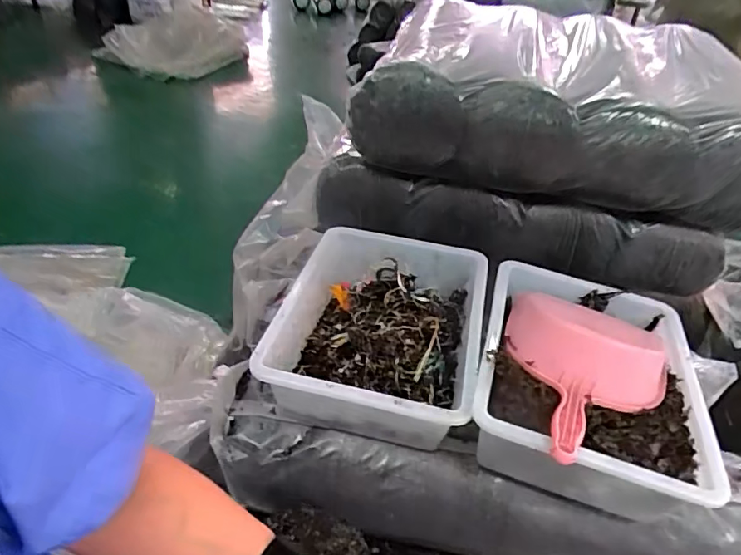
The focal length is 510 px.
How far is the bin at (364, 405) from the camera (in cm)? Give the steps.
Edge pixels: (251, 353), (474, 395)
Physical size: about 34.0 cm
Size in pixels = sqrt((474 - 251)^2 + (395 - 353)^2) = 227 px
Distance from the camera = focal length * physical size / size in pixels = 510 * 34.0 / 227 = 76.4 cm
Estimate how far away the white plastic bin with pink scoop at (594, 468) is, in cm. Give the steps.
Edge pixels: (607, 286), (609, 513)
Physical size: about 30.9 cm
Size in pixels = sqrt((609 - 607)^2 + (513 - 286)^2) = 227 px
Distance from the camera = focal length * physical size / size in pixels = 510 * 30.9 / 227 = 69.4 cm
